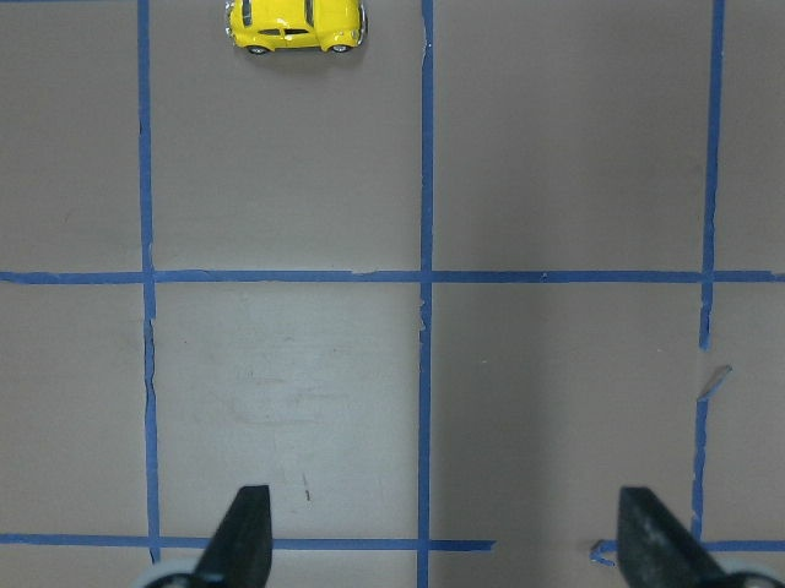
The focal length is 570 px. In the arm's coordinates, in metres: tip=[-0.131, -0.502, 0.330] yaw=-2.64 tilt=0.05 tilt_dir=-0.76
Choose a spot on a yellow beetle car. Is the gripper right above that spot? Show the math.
Yellow beetle car: pixel (263, 27)
Where the gripper would land: (416, 339)
Gap right in the picture ≈ -0.122 m
Gap up in the picture ≈ 0.258 m
Picture right, in the arm's axes = (cos(yaw), sin(yaw)) = (cos(-2.64), sin(-2.64)) = (-0.877, -0.481)
Picture up, in the arm's axes = (-sin(yaw), cos(yaw)) = (0.481, -0.877)
Move = gap right × picture right + gap up × picture up = -0.122 × (-0.877, -0.481) + 0.258 × (0.481, -0.877) = (0.231, -0.168) m
Goal = tip + move = (-0.131, -0.502) + (0.231, -0.168) = (0.100, -0.670) m
Length of the move = √(0.231² + (-0.168)²) = 0.286 m
Lined up (within 0.02 m)? 0.286 ≥ 0.02, so no
